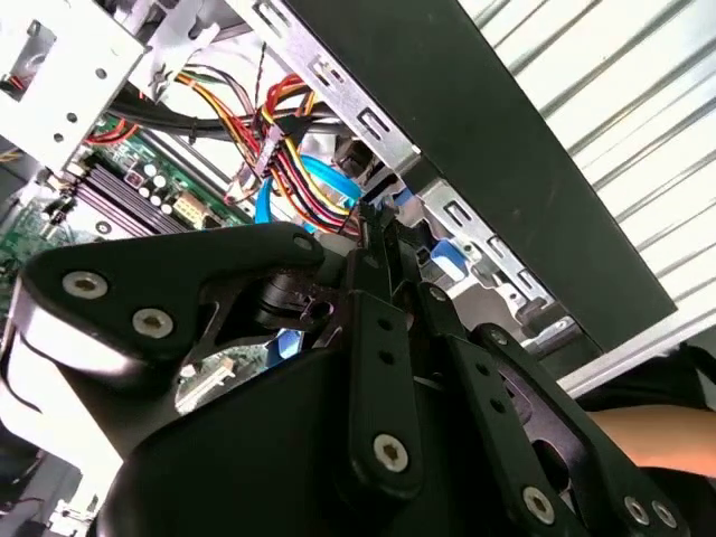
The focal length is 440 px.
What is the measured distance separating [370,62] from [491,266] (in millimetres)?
107

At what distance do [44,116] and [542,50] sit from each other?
0.951 feet

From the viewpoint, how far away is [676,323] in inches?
16.92

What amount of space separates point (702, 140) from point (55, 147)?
0.41 metres

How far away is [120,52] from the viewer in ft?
0.46

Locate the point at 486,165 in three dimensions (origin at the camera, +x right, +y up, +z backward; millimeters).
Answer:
(45, 35, -154)

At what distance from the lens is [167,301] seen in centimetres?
7.3

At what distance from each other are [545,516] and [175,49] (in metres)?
0.26

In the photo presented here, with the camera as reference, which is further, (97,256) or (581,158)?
(581,158)

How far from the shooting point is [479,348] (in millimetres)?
101

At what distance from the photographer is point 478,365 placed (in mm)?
95

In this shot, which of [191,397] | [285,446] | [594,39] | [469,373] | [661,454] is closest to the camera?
[285,446]

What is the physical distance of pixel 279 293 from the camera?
108 mm

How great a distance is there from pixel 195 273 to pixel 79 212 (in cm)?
31.5

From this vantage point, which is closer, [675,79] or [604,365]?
[675,79]

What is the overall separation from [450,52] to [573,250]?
0.299ft

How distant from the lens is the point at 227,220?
0.34 m

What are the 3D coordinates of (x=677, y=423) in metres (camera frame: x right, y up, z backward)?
(0.353, -0.173, -0.481)

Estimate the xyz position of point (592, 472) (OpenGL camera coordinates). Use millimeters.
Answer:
(46, -40, -86)

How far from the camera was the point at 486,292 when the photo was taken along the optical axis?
26.8cm

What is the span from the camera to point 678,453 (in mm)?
465

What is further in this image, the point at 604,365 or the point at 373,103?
the point at 604,365

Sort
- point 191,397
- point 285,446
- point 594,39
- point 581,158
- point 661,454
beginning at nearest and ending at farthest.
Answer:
point 285,446
point 594,39
point 581,158
point 191,397
point 661,454
